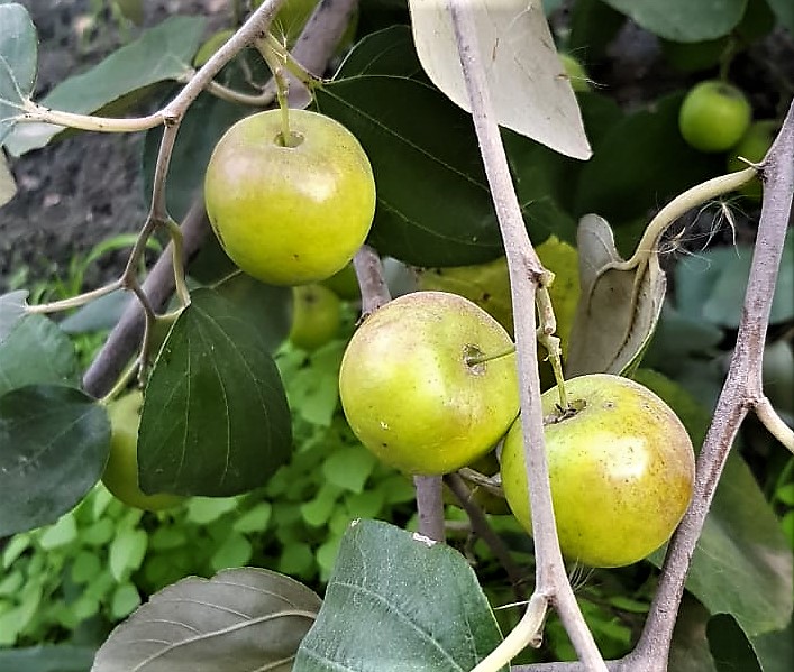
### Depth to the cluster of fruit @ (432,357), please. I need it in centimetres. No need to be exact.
26 centimetres.

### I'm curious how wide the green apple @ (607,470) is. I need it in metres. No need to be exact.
0.03 metres.

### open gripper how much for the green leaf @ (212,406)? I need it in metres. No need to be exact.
0.03 metres.

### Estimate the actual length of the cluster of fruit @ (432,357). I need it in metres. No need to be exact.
0.10 metres.

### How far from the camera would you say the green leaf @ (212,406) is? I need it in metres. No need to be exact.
0.34 metres.

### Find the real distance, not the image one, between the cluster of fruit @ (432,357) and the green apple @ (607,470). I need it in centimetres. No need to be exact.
4 centimetres.

